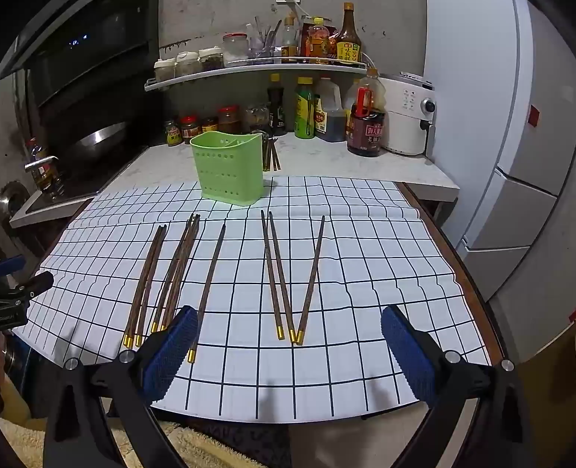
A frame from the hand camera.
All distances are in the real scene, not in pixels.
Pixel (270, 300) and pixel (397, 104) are 726 millimetres apart.
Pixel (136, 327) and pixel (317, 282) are 273 millimetres apart.
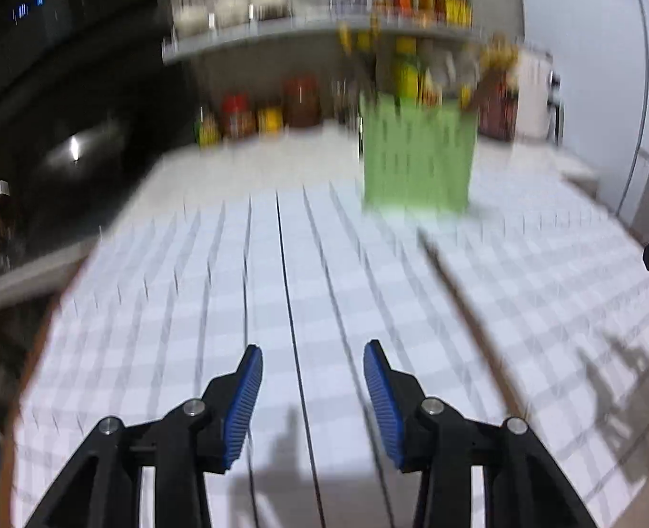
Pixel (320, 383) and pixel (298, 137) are 607 millimetres apart.
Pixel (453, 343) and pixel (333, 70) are 747 millimetres apart.
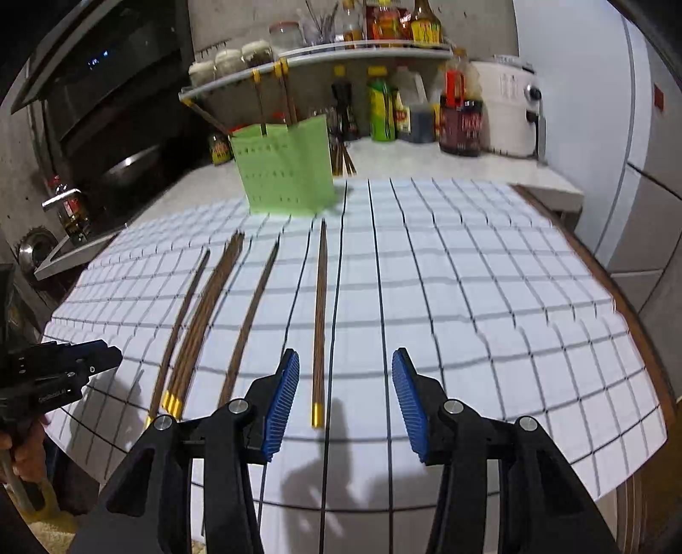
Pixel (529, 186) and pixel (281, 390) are 589 millimetres apart.
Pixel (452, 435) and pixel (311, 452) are 117 millimetres apart.
